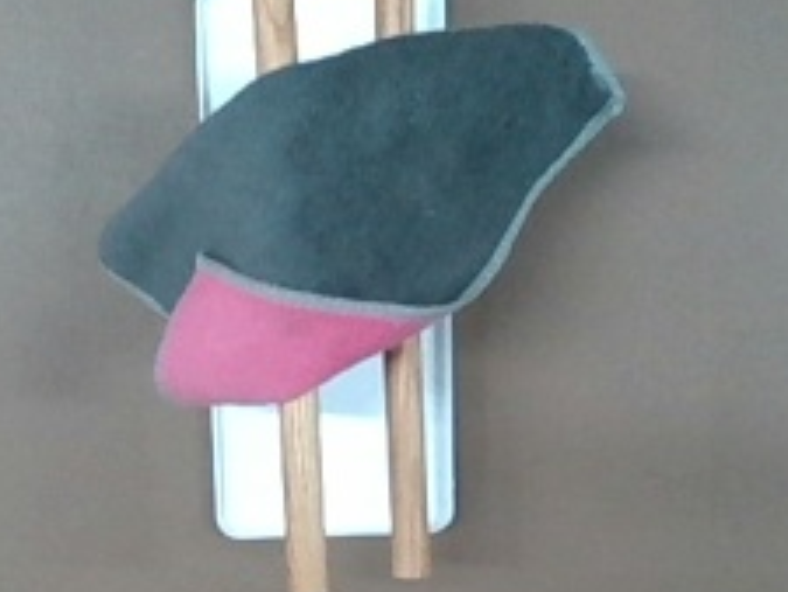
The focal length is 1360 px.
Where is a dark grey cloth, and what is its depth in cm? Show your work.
Pixel: (372, 173)
Endpoints: (133, 197), (565, 161)
Size in pixels = sqrt((565 - 133)^2 + (197 - 161)^2) = 433 px
True size: about 16.3 cm
Depth = focal length * true size / size in pixels = 1360 * 16.3 / 433 = 51.2 cm
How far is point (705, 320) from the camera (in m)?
0.597
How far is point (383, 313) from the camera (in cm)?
46.9
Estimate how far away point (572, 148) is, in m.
0.515
